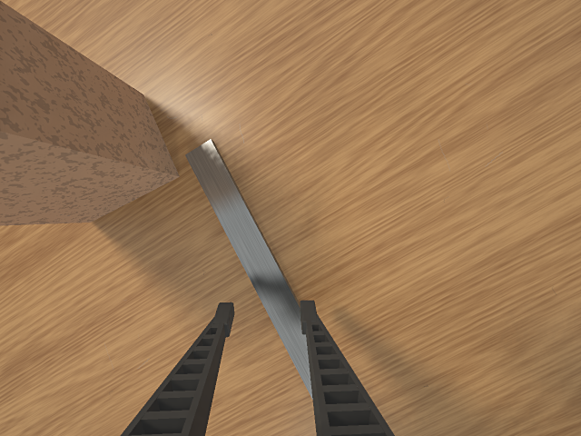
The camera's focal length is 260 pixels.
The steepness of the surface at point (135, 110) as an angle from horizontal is 90 degrees.
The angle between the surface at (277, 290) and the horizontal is 0 degrees.
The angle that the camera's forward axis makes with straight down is 8 degrees.
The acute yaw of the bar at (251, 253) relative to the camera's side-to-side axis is 62 degrees.
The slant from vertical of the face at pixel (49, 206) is 0 degrees.
